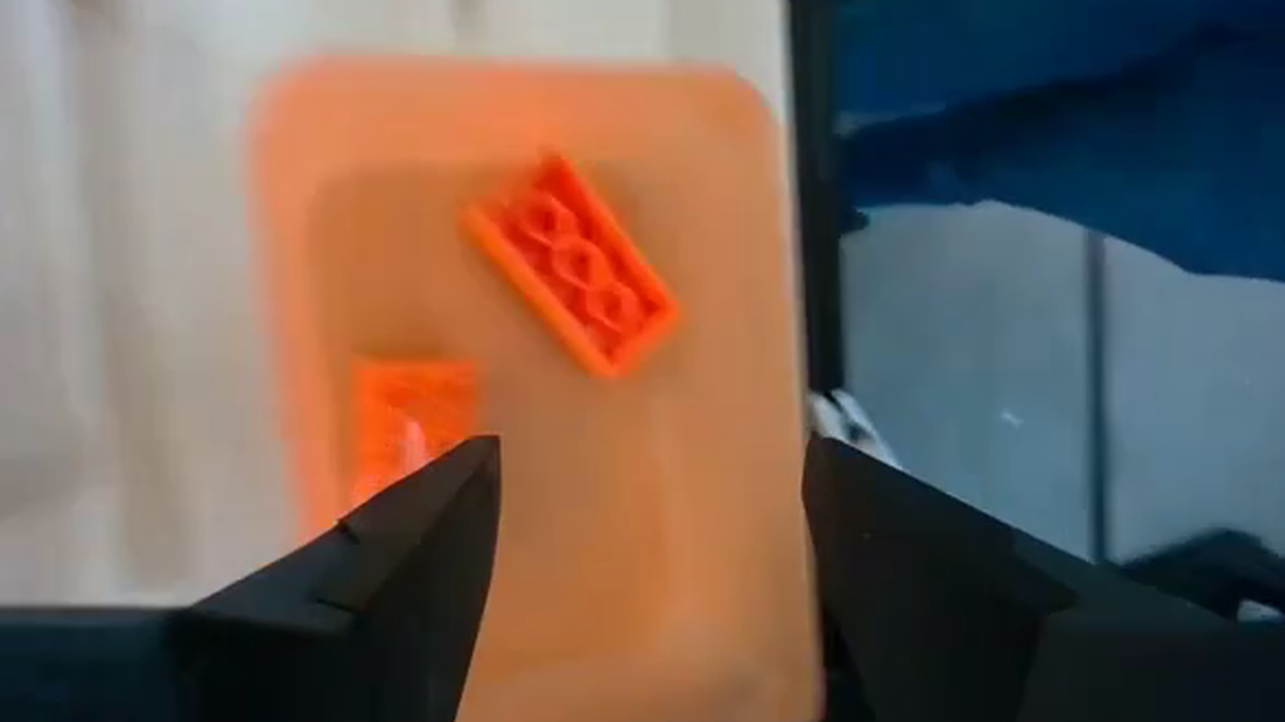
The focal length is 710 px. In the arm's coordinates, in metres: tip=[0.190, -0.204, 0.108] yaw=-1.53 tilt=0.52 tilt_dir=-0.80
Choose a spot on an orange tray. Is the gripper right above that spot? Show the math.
Orange tray: at (646, 635)
Going straight down, the gripper lands at: (480, 408)
Gap right in the picture ≈ 0.056 m
Gap up in the picture ≈ -0.079 m
Picture right, in the arm's axes = (cos(yaw), sin(yaw)) = (cos(-1.53), sin(-1.53)) = (0.041, -0.999)
Picture up, in the arm's axes = (-sin(yaw), cos(yaw)) = (0.999, 0.041)
Move = gap right * picture right + gap up * picture up = 0.056 * (0.041, -0.999) + (-0.079) * (0.999, 0.041) = (-0.077, -0.059) m
Target = tip + move = (0.190, -0.204) + (-0.077, -0.059) = (0.113, -0.263) m
Distance to move = sqrt((-0.077)^2 + (-0.059)^2) = 0.097 m
Lined up (within 0.02 m)? 0.097 >= 0.02, so no
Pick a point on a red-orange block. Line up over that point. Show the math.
Red-orange block: at (548, 233)
Going straight down, the gripper lands at: (480, 408)
Gap right in the picture ≈ 0.015 m
Gap up in the picture ≈ 0.052 m
Picture right, in the arm's axes = (cos(yaw), sin(yaw)) = (cos(-1.53), sin(-1.53)) = (0.041, -0.999)
Picture up, in the arm's axes = (-sin(yaw), cos(yaw)) = (0.999, 0.041)
Move = gap right * picture right + gap up * picture up = 0.015 * (0.041, -0.999) + 0.052 * (0.999, 0.041) = (0.053, -0.013) m
Target = tip + move = (0.190, -0.204) + (0.053, -0.013) = (0.243, -0.217) m
Distance to move = sqrt(0.053^2 + (-0.013)^2) = 0.055 m
Lined up already (within 0.02 m)? 0.055 >= 0.02, so no
